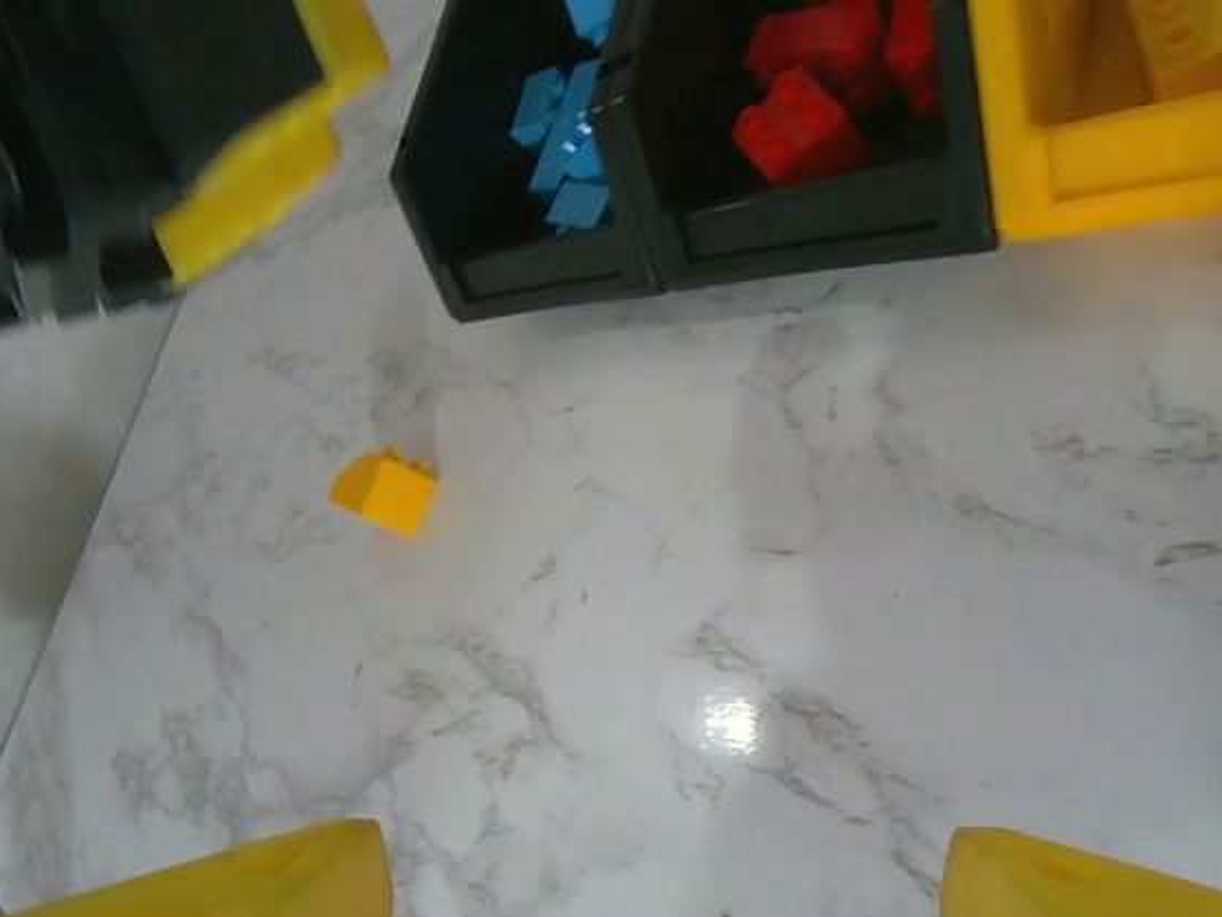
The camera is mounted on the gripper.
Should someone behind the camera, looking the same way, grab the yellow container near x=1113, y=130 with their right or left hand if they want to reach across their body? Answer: left
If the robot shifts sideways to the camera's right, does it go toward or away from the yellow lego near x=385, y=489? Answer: away from
